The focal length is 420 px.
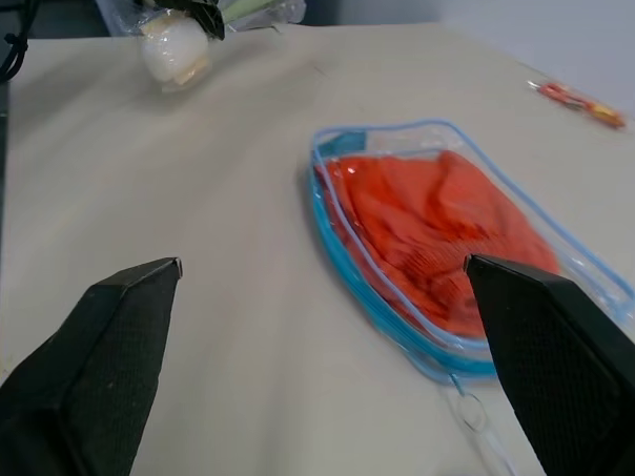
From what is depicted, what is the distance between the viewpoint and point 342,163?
14.51 inches

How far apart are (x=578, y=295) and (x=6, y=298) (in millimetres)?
313

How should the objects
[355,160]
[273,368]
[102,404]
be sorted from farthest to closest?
[355,160] > [273,368] > [102,404]

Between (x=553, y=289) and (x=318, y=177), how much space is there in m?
0.294

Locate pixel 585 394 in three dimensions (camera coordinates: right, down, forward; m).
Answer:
(0.040, 0.023, 0.063)

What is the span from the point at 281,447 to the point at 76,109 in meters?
0.399

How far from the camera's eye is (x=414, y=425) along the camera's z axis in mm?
236

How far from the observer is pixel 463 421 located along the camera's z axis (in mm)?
241

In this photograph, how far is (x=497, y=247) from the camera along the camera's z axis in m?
0.305

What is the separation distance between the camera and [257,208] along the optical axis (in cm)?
35.3

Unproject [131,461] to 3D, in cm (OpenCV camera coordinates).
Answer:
(-3.2, 3.9, 7.1)

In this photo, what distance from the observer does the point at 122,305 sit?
0.069 metres

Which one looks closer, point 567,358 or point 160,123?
point 567,358

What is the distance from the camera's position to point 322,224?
0.318 meters

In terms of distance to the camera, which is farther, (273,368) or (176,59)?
(176,59)

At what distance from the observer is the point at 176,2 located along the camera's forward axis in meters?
0.382

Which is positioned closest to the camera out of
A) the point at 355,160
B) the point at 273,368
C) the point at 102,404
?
the point at 102,404

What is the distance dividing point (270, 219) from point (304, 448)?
0.596 ft

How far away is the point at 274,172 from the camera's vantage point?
0.395 metres

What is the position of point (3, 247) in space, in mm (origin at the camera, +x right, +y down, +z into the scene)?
(-225, 7, 290)

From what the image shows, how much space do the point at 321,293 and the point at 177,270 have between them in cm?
20.1
